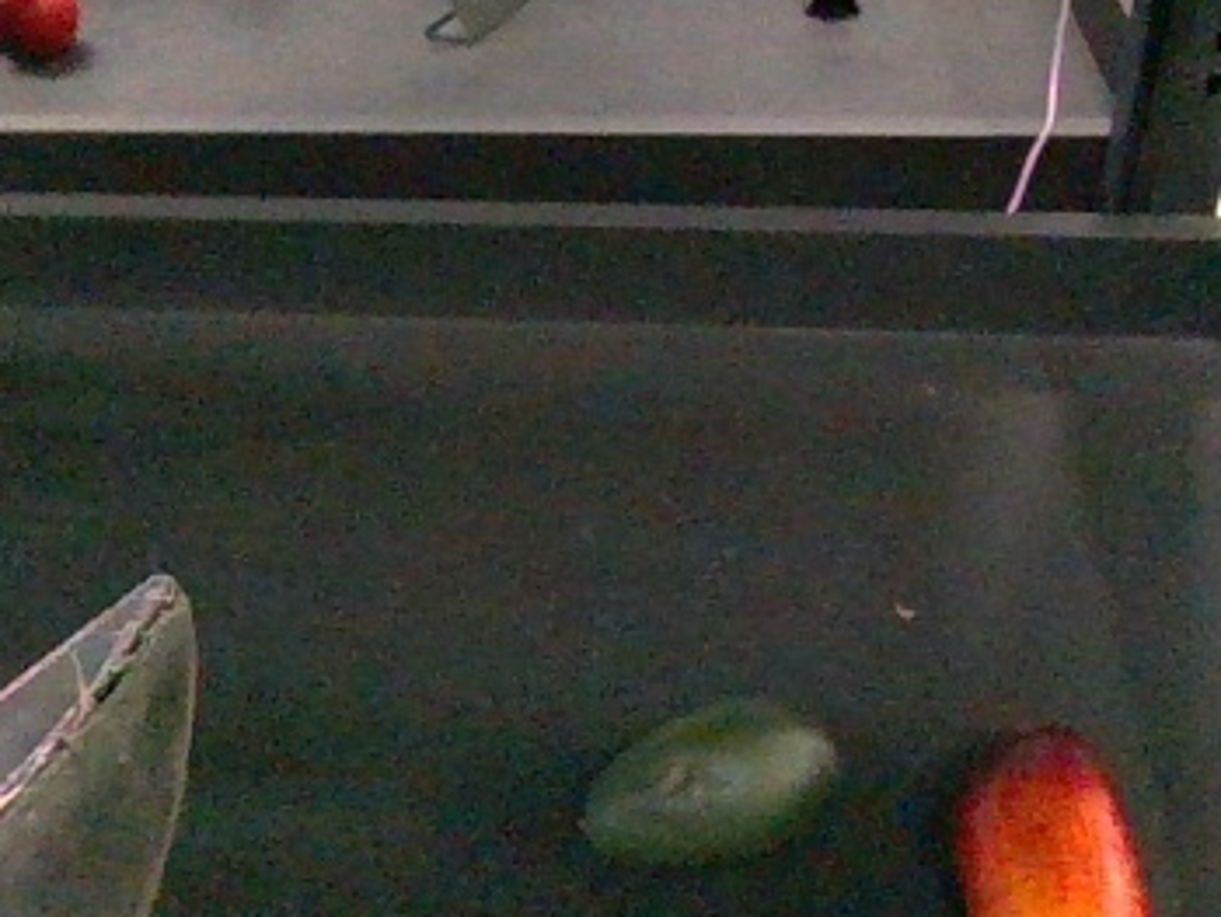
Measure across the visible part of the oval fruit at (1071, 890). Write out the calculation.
Physical size ≈ 6.3 cm
Opposite edges: (969, 910), (1147, 876)
Size in pixels = √((1147 − 969)² + (910 − 876)²) = 181 px
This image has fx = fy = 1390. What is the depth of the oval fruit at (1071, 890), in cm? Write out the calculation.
Depth = focal length × physical size ÷ size in pixels = 1390 × 6.3 ÷ 181 = 48.4 cm
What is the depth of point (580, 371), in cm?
80.0
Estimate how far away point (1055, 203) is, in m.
0.886
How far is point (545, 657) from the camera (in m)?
0.614
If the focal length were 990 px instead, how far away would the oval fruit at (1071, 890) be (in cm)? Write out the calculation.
Depth = focal length × physical size ÷ size in pixels = 990 × 6.3 ÷ 181 = 34.5 cm
